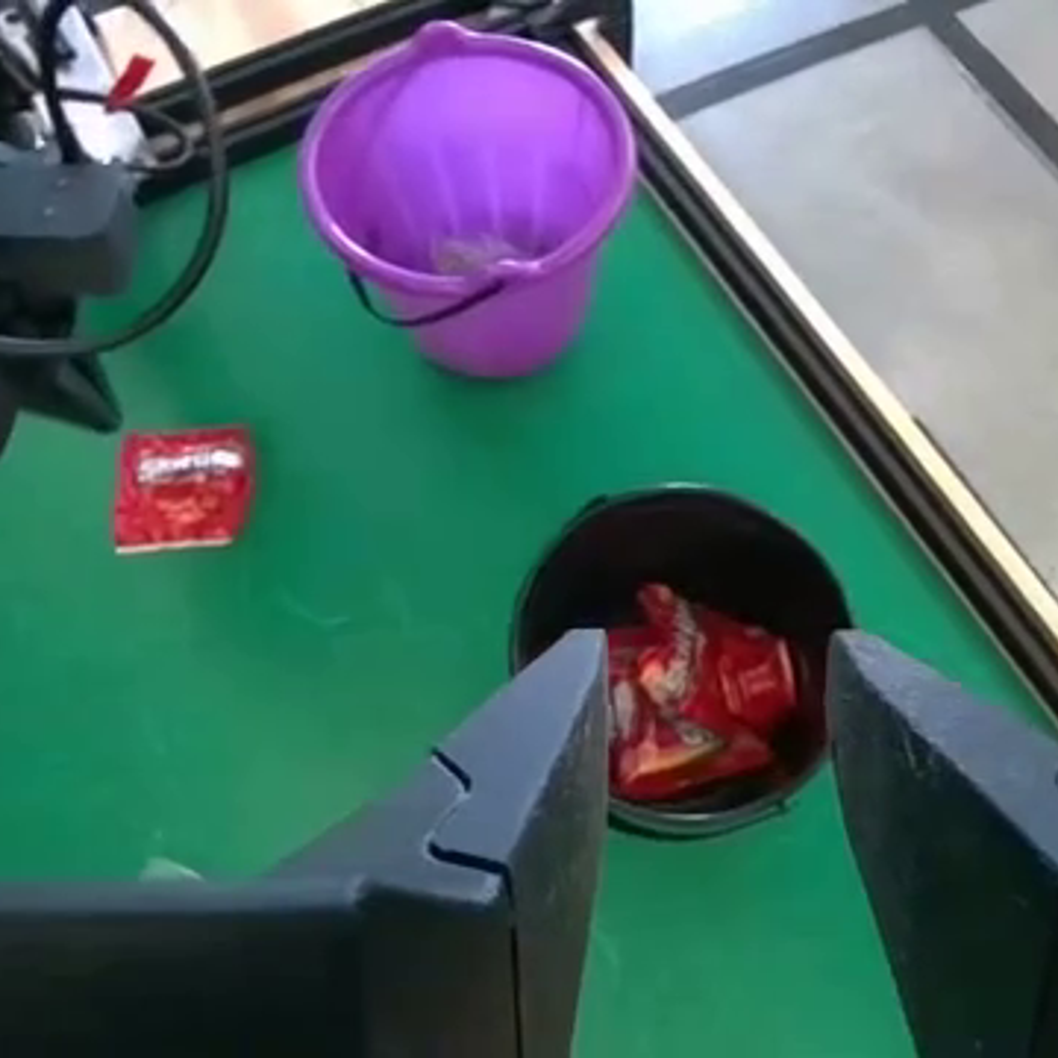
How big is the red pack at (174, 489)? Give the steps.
Actual size ~ 7.4 cm
Edges: (119, 493), (251, 485)
Size in pixels = sqrt((251 - 119)**2 + (493 - 485)**2) = 132 px
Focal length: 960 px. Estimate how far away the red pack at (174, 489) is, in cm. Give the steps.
Depth = focal length * actual size / size in pixels = 960 * 7.4 / 132 = 53.8 cm
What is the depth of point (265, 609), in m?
0.519
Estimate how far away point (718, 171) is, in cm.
173.3
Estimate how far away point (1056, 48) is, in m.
1.903
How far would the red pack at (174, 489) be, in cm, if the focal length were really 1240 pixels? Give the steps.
Depth = focal length * actual size / size in pixels = 1240 * 7.4 / 132 = 69.5 cm
